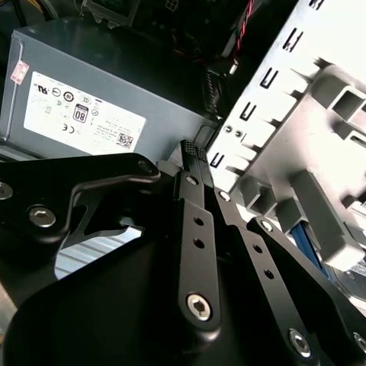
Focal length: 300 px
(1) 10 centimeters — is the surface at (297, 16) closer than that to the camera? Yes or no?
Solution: no
